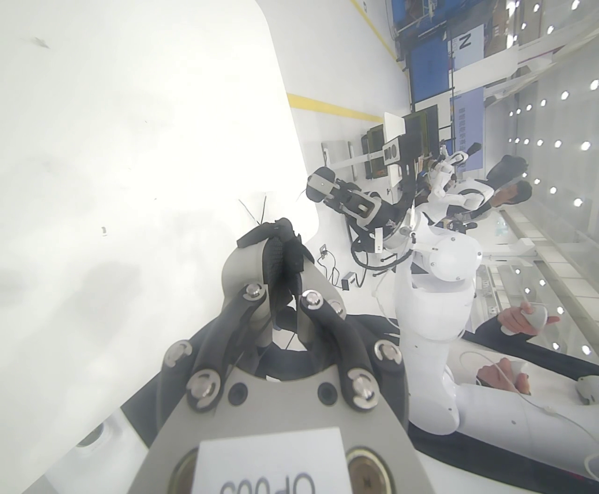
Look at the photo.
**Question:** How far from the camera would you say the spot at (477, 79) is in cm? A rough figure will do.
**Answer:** approx. 444 cm

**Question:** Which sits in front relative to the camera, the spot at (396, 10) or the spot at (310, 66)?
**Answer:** the spot at (310, 66)

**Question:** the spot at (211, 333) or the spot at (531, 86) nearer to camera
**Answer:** the spot at (211, 333)

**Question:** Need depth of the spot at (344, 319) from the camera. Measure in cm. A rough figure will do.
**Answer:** approx. 9 cm

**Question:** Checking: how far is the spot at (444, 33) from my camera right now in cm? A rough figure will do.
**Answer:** approx. 432 cm

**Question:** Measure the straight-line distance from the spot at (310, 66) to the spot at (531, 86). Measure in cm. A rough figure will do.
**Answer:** approx. 567 cm

